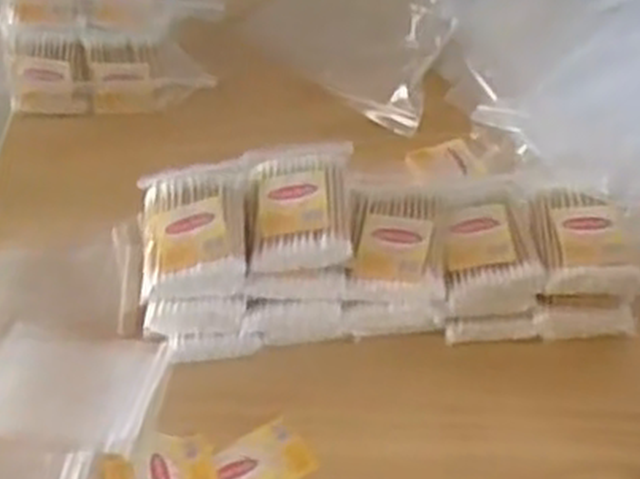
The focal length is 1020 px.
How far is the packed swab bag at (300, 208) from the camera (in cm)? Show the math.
Edge pixels: (300, 153), (300, 271)
True size ≈ 6.9 cm
Size in the image = 271 - 153 = 118 px
Distance from the camera = focal length · true size / size in the image = 1020 · 6.9 / 118 = 59.6 cm
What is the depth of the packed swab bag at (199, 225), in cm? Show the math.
Edge pixels: (194, 169), (194, 298)
True size ≈ 7.4 cm
Size in the image = 298 - 169 = 129 px
Distance from the camera = focal length · true size / size in the image = 1020 · 7.4 / 129 = 58.5 cm
